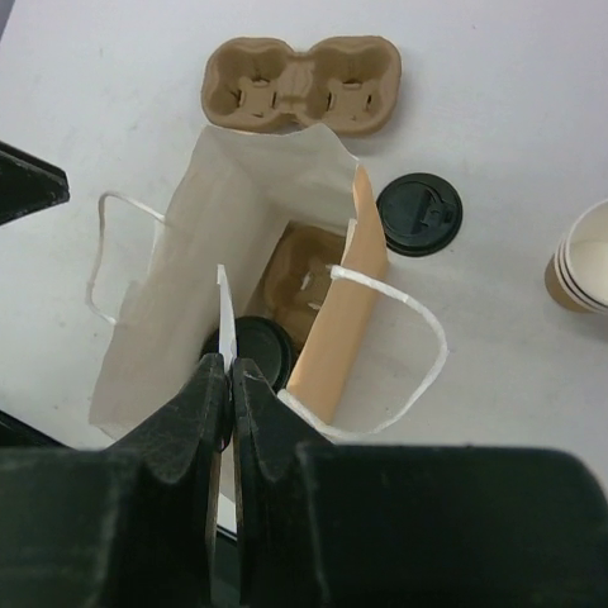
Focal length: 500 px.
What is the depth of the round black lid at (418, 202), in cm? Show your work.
True span ≈ 8.7 cm
Endpoints: (411, 174), (431, 252)
Span in the image = sqrt((431 - 411)^2 + (252 - 174)^2) = 81 px
Depth = focal length * true span / span in the image = 500 * 8.7 / 81 = 53.7 cm
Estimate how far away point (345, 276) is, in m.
0.27
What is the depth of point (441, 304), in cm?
50.9
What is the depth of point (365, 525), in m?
0.03
